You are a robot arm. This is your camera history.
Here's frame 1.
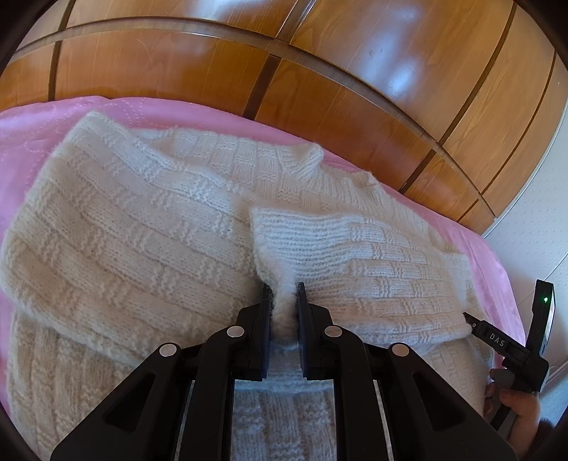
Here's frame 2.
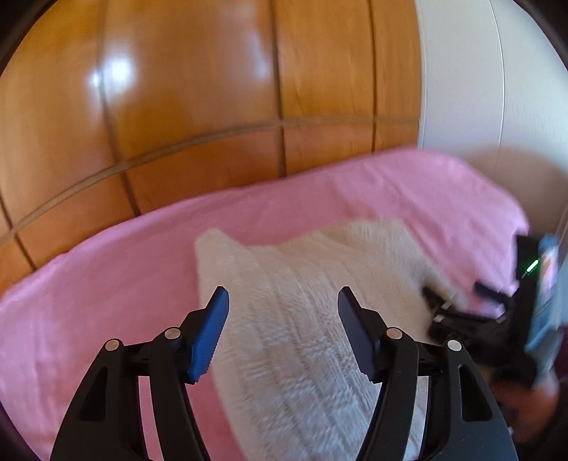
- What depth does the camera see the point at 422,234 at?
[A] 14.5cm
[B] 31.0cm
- [B] 31.0cm
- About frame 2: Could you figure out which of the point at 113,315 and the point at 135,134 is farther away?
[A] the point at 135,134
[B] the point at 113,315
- [A] the point at 135,134
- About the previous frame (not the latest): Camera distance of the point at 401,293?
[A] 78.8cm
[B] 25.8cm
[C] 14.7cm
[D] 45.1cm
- [C] 14.7cm
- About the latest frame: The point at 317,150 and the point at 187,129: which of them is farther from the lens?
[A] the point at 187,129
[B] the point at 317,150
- [B] the point at 317,150
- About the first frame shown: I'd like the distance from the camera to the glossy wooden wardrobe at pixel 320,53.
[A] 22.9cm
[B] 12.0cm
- [A] 22.9cm
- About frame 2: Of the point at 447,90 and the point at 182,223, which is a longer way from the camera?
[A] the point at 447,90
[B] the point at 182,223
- [A] the point at 447,90
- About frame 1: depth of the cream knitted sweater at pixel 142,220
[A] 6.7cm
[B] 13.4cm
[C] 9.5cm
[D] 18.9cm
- [C] 9.5cm
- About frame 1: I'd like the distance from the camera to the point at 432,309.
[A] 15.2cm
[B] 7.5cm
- [A] 15.2cm
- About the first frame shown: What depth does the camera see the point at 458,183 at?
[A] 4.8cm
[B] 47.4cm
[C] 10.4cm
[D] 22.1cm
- [B] 47.4cm
